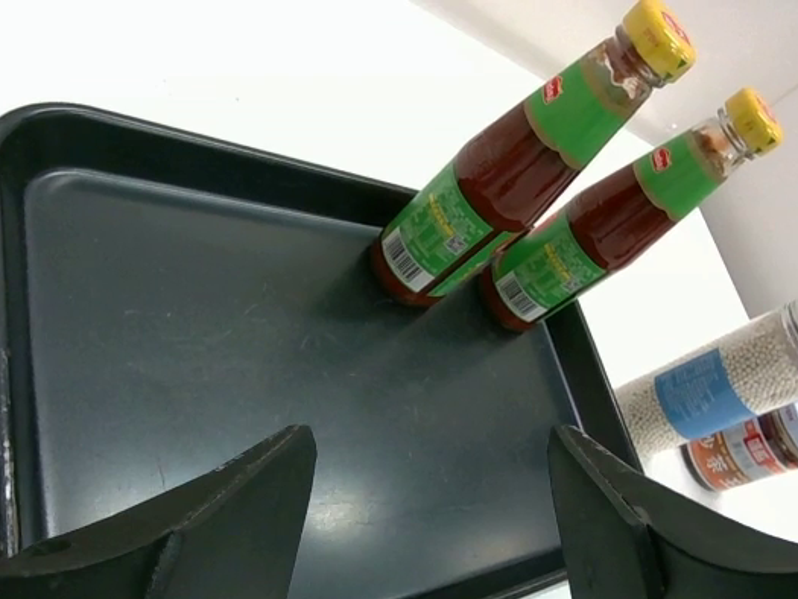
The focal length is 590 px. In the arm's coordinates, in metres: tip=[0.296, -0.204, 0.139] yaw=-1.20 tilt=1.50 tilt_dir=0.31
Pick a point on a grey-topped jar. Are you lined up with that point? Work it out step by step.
Grey-topped jar: pixel (742, 371)
Where the gripper would land if lowered vertically: (237, 558)
Error right in the picture ≈ 0.254 m
Error up in the picture ≈ 0.137 m
Picture right, in the arm's axes = (cos(yaw), sin(yaw)) = (cos(-1.20), sin(-1.20)) = (0.362, -0.932)
Picture up, in the arm's axes = (-sin(yaw), cos(yaw)) = (0.932, 0.362)
Move = error right * picture right + error up * picture up = 0.254 * (0.362, -0.932) + 0.137 * (0.932, 0.362) = (0.220, -0.187) m
New position = tip + move = (0.296, -0.204) + (0.220, -0.187) = (0.516, -0.391) m
Distance to move = sqrt(0.220^2 + (-0.187)^2) = 0.289 m
Lined up (within 0.02 m)? 0.289 >= 0.02, so no
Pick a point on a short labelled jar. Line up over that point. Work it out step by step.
Short labelled jar: pixel (763, 444)
Where the gripper would land if lowered vertically: (237, 558)
Error right in the picture ≈ 0.346 m
Error up in the picture ≈ 0.131 m
Picture right, in the arm's axes = (cos(yaw), sin(yaw)) = (cos(-1.20), sin(-1.20)) = (0.362, -0.932)
Picture up, in the arm's axes = (-sin(yaw), cos(yaw)) = (0.932, 0.362)
Move = error right * picture right + error up * picture up = 0.346 * (0.362, -0.932) + 0.131 * (0.932, 0.362) = (0.247, -0.275) m
New position = tip + move = (0.296, -0.204) + (0.247, -0.275) = (0.543, -0.479) m
Distance to move = sqrt(0.247^2 + (-0.275)^2) = 0.370 m
Lined up before the move (within 0.02 m)? 0.370 >= 0.02, so no
